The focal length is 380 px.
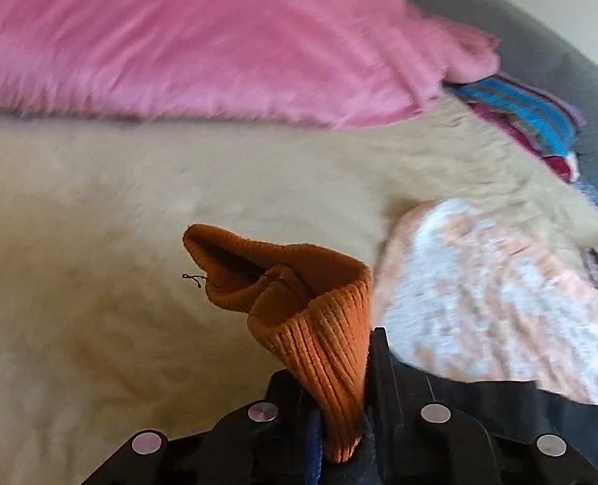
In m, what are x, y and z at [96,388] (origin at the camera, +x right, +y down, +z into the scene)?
(-0.115, 0.079, 0.176)

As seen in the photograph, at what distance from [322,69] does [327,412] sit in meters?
0.492

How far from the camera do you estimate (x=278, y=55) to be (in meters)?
0.424

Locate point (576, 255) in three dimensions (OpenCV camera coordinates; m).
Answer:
(0.639, 0.027, 0.702)

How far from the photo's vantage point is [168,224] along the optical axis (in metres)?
0.299

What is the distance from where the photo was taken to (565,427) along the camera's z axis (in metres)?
0.254

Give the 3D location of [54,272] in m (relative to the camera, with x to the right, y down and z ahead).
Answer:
(-0.169, 0.019, 0.219)

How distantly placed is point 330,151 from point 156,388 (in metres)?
0.414

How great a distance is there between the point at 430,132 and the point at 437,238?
49.4 cm

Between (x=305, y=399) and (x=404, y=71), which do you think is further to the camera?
(x=404, y=71)

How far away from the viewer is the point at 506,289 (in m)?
0.423

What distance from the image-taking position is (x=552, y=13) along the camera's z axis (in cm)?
147.5

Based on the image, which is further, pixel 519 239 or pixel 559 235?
pixel 559 235

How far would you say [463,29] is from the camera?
155.2 cm

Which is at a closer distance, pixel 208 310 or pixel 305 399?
pixel 305 399

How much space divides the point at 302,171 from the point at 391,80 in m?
0.333

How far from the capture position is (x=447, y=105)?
1236 millimetres

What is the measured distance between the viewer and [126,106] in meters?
0.342

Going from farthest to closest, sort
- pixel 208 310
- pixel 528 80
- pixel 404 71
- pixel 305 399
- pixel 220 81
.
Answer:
pixel 528 80 > pixel 404 71 > pixel 220 81 > pixel 208 310 > pixel 305 399

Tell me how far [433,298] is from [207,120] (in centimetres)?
34.0

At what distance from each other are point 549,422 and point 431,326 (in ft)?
0.491

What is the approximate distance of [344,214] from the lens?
411 mm

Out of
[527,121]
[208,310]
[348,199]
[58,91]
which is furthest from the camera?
[527,121]
